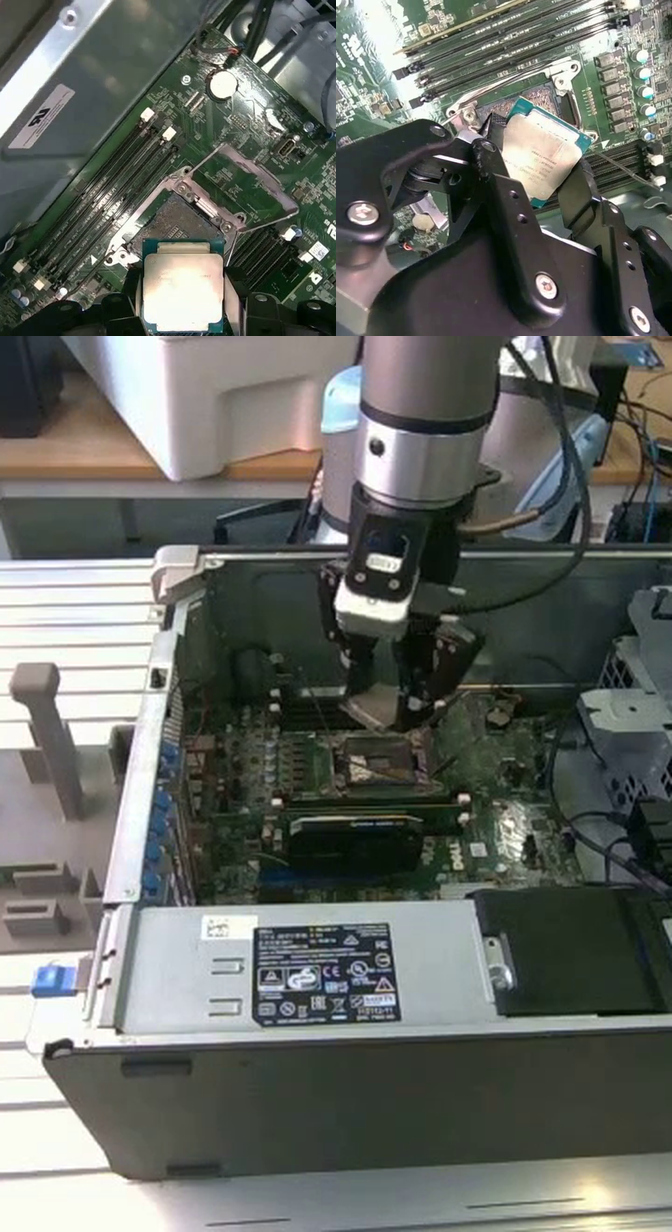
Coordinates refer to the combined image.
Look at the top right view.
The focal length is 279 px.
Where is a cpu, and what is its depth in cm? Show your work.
Location: (542, 157)
Opposite edges: (503, 126), (567, 175)
Apparent span = sqrt((567 - 503)^2 + (175 - 126)^2) = 81 px
True span ≈ 4.5 cm
Depth = focal length * true span / apparent span = 279 * 4.5 / 81 = 15.5 cm
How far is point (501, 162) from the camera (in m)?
0.110
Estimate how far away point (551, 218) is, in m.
0.256
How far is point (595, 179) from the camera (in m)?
0.238
